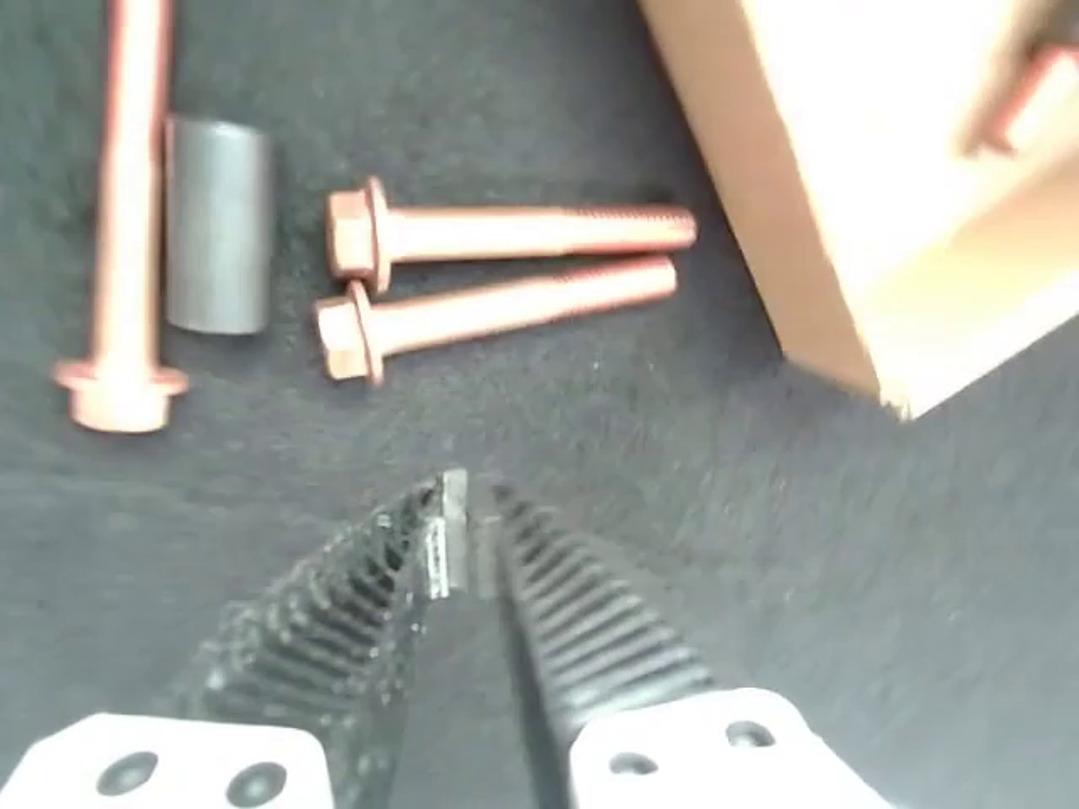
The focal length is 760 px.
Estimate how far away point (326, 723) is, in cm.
8.1
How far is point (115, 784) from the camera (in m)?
0.070
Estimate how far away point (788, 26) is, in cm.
14.6
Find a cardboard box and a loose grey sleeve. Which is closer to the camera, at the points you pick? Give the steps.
Cardboard box: pixel (843, 187), depth ≈ 15.8 cm
Loose grey sleeve: pixel (221, 225), depth ≈ 12.5 cm
Comparison: 12.5 < 15.8
Answer: loose grey sleeve
